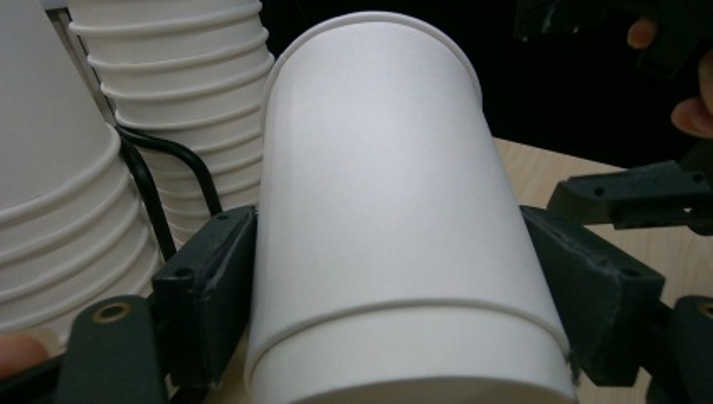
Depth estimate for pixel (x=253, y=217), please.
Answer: about 0.093 m
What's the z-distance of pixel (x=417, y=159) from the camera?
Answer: about 0.075 m
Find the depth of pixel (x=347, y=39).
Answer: about 0.099 m
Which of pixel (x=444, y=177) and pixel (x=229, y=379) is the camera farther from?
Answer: pixel (x=229, y=379)
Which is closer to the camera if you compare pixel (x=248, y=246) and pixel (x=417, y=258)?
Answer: pixel (x=417, y=258)
